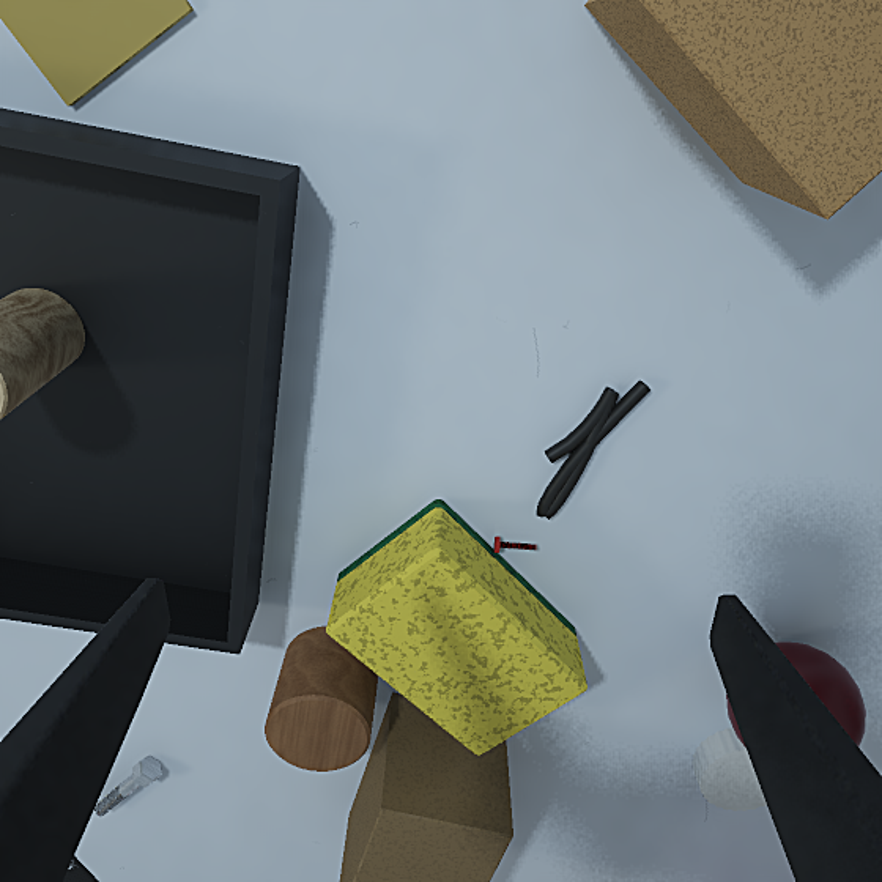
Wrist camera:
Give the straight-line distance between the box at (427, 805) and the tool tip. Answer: 21.7 cm
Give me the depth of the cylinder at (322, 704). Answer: 31.9 cm
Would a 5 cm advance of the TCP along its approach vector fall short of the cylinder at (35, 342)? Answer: yes
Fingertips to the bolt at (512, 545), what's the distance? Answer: 18.7 cm
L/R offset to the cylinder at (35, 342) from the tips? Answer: 14.1 cm left
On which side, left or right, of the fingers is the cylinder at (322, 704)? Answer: left
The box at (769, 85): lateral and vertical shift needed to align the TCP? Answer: 8.1 cm right, 8.9 cm up
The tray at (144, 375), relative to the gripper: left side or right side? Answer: left
